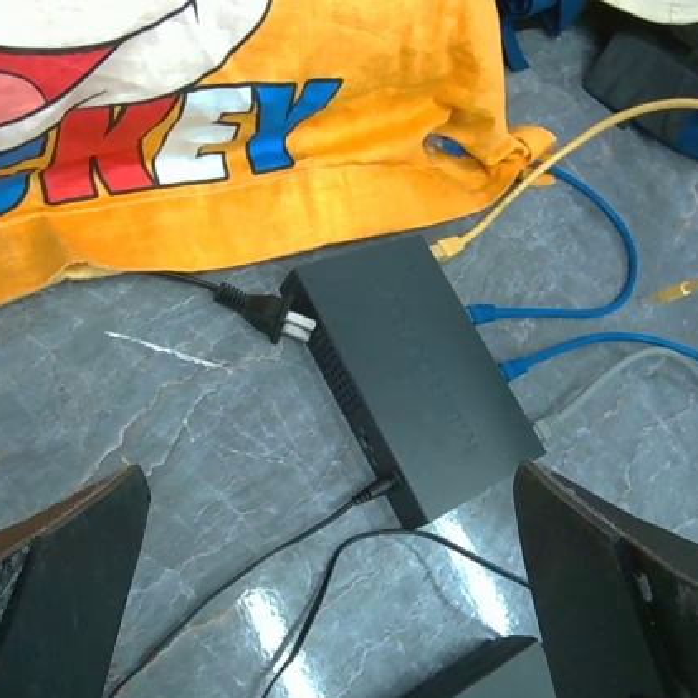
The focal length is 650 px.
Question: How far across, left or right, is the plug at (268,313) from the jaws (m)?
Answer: Around 0.03 metres left.

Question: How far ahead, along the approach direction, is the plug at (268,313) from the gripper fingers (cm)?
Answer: The plug at (268,313): 18 centimetres.

